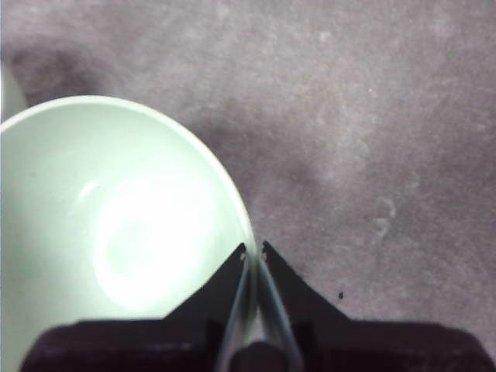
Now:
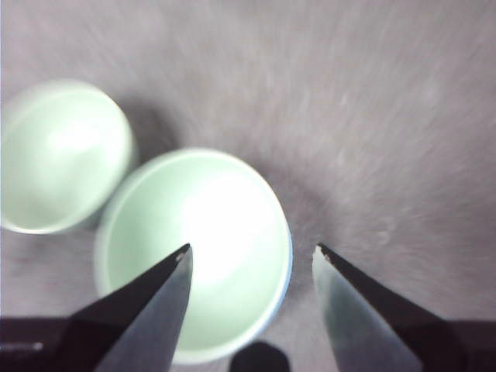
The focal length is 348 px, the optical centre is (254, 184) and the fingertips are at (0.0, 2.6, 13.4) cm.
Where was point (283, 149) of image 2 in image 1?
[241, 107]
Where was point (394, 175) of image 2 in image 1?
[396, 138]
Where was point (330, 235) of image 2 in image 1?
[308, 225]
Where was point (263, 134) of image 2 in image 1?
[213, 86]
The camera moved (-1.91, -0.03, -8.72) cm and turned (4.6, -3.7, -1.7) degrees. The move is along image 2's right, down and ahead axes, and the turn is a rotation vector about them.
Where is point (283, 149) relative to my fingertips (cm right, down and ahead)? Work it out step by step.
Same point in image 1: (241, 107)
Lens distortion: small
Without the rotation = (241, 107) rotated by (-4.6, 3.7, 1.7) degrees = (265, 136)
Parallax in x = 265 - 283 = -18 px
Pixels from centre = 265 - 254 = 11 px
Depth = (focal length · move right - pixels from centre · move ahead) / parallax = (348 · (-1.91) - 11 · (-8.72)) / (-18) = (-664.68 - (-95.92)) / (-18) = -568.76 / (-18) = 31.6 cm
Right of the camera = (x - centre x) · depth / focal length = (283 - 254) · 31.6 / 348 = 2.6 cm
Down from the camera = (y - centre y) · depth / focal length = (149 - 184) · 31.6 / 348 = -3.2 cm
From the fingertips = (right, down, depth) - fingertips = (2.6, -3.2, 31.6) - (0.0, 2.6, 13.4) = (2.6, -5.8, 18.2) cm
Between the fingers? no
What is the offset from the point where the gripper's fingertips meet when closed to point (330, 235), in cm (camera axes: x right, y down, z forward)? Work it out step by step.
Same point in image 1: (308, 225)
Lens distortion: small
Without the rotation = (308, 225) rotated by (-4.6, 3.7, 1.7) degrees = (330, 256)
Parallax in y = 256 - 235 = 21 px
Pixels from centre = 256 - 184 = 72 px
Depth = (focal length · move down - pixels from centre · move ahead) / parallax = (348 · (-0.03) - 72 · (-8.72)) / 21 = (-10.44 - (-627.84)) / 21 = 617.4 / 21 = 29.4 cm
Right of the camera = (x - centre x) · depth / focal length = (330 - 254) · 29.4 / 348 = 6.4 cm
Down from the camera = (y - centre y) · depth / focal length = (235 - 184) · 29.4 / 348 = 4.3 cm
From the fingertips = (right, down, depth) - fingertips = (6.4, 4.3, 29.4) - (0.0, 2.6, 13.4) = (6.4, 1.7, 16.0) cm
Between the fingers? no
